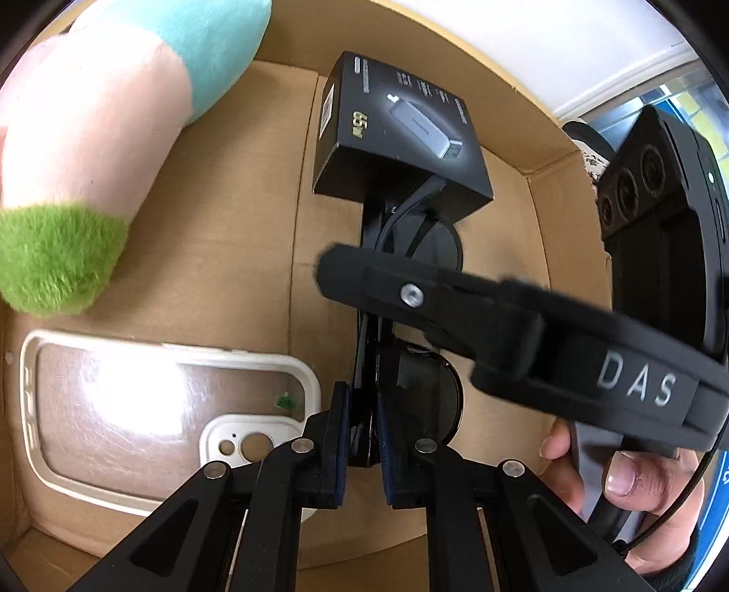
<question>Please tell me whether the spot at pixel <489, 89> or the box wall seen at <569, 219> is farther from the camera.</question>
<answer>box wall seen at <569, 219></answer>
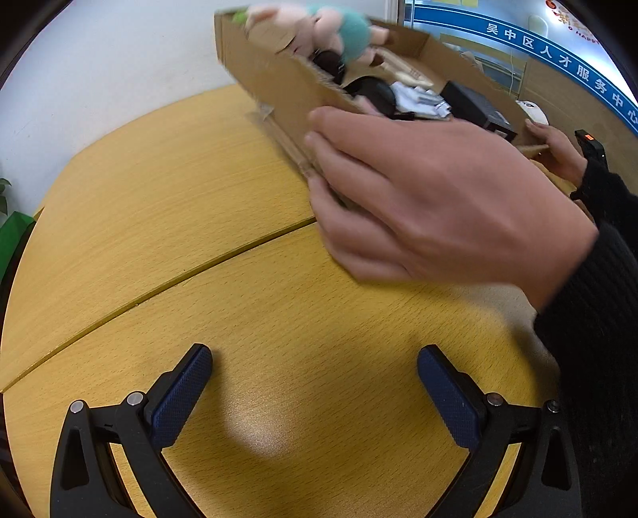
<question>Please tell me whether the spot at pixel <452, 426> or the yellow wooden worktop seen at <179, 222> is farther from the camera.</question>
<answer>yellow wooden worktop seen at <179, 222></answer>
